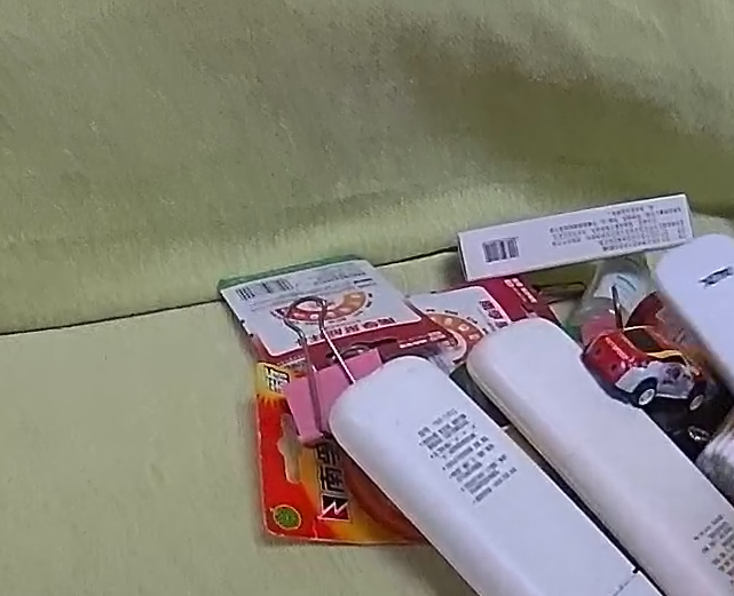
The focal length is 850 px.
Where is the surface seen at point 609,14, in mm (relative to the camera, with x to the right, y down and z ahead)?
(133, -158, 443)

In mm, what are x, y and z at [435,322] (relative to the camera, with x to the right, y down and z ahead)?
(31, 10, 391)

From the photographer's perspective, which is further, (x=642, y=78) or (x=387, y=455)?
(x=642, y=78)

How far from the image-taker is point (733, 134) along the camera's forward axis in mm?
497

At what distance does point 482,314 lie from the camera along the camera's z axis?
16.05 inches

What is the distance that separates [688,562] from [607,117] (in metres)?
0.289

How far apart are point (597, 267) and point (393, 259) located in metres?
0.110

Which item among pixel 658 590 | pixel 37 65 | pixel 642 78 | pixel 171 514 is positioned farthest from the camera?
pixel 642 78

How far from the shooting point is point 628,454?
11.29 inches

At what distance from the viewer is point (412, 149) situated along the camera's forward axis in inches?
18.00

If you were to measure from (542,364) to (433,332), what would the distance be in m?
0.076

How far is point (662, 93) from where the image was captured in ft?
1.547

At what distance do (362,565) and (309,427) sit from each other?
0.172ft

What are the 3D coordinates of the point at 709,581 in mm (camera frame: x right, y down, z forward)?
(110, 83, 246)

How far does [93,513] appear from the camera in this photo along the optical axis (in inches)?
11.92

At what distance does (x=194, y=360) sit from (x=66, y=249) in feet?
0.330

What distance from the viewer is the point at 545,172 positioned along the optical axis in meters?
0.488

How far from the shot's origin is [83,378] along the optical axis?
1.237ft

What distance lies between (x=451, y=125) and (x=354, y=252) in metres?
0.087

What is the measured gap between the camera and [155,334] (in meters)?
0.405

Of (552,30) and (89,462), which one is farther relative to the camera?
(552,30)

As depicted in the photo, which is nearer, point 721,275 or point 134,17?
point 721,275

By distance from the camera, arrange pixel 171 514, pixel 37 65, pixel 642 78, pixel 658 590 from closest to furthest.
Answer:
pixel 658 590 → pixel 171 514 → pixel 37 65 → pixel 642 78
